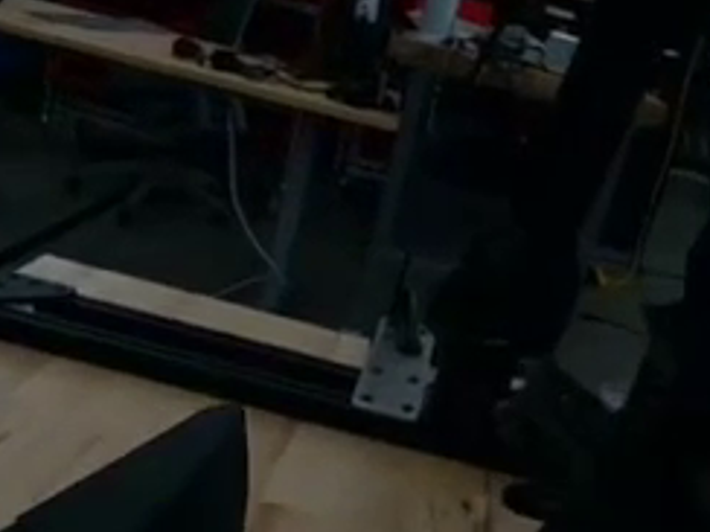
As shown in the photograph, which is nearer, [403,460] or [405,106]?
[403,460]

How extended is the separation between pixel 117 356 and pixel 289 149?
237.0 cm

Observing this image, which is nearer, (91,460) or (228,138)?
(91,460)

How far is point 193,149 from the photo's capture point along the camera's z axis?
12.022ft

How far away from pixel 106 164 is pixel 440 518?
11.339 feet

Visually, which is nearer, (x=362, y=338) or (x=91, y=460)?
(x=91, y=460)

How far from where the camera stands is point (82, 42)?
108.10 inches

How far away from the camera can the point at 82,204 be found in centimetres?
360.7

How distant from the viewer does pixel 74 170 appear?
390.9 centimetres

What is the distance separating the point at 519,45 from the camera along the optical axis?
2611mm

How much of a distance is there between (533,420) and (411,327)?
259mm

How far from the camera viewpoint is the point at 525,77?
8.199ft

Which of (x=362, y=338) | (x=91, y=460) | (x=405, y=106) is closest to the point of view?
(x=91, y=460)

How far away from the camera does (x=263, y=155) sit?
134.93 inches

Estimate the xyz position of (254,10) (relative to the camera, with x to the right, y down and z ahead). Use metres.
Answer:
(-0.370, -0.956, 3.576)

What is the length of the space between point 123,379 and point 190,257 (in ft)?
8.642

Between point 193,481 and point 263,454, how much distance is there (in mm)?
563

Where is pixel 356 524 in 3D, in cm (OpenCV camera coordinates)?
(0.1, 16.0, 57.8)

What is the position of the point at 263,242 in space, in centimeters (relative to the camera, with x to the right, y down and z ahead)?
(-31.7, -8.0, 334.8)

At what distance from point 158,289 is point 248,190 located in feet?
8.704

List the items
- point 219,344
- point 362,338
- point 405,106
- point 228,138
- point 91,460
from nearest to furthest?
point 91,460 → point 219,344 → point 362,338 → point 405,106 → point 228,138

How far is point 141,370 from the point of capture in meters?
0.706

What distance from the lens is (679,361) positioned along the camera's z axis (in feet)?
1.336
